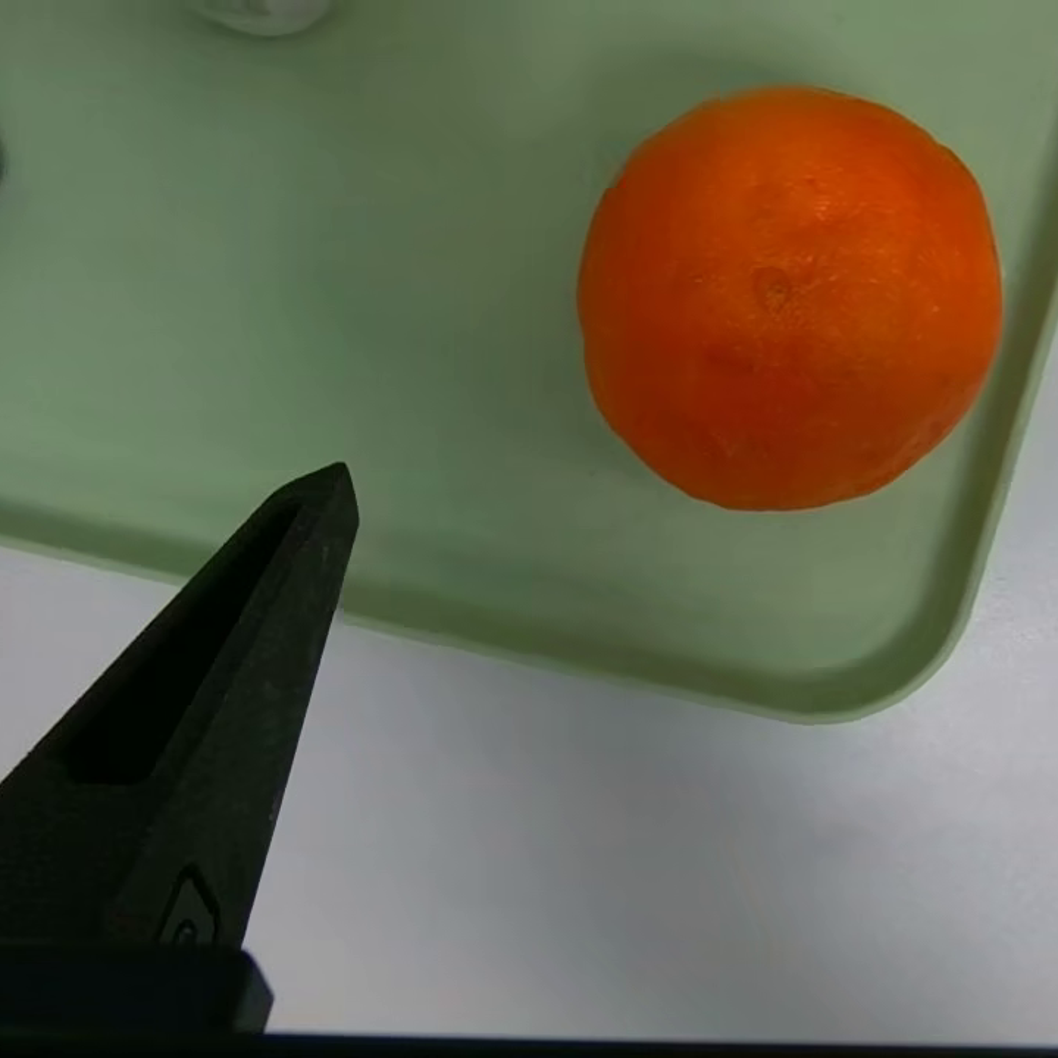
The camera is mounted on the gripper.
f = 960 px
> Let's figure out how wide the orange is. (in centimeters)
6.8
